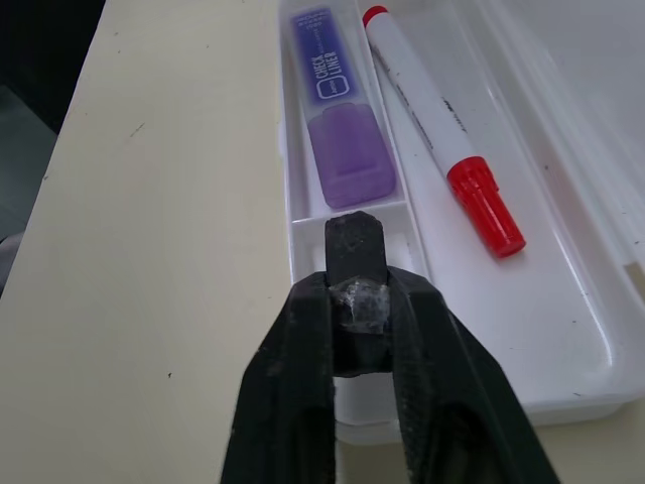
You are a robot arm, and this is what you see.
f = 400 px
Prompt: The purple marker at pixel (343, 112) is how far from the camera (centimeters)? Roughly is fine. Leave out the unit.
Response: 15

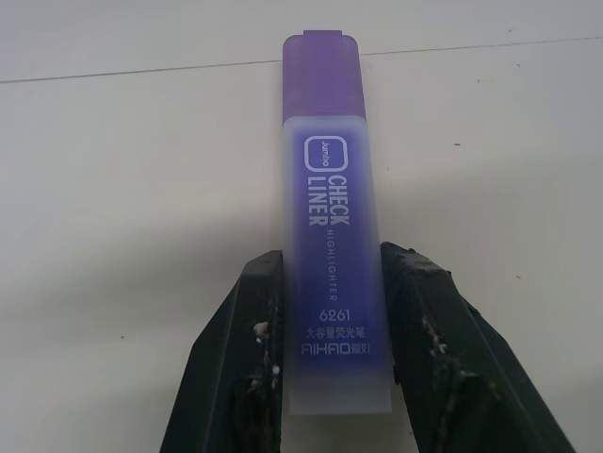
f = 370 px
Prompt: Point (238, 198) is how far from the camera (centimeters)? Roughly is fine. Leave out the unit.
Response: 12

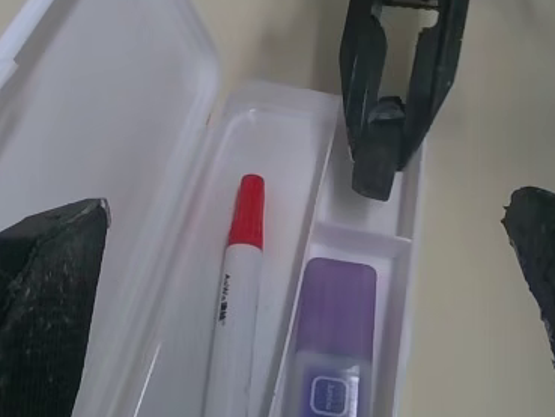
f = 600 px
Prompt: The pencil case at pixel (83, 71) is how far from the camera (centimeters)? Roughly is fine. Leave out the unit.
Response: 17

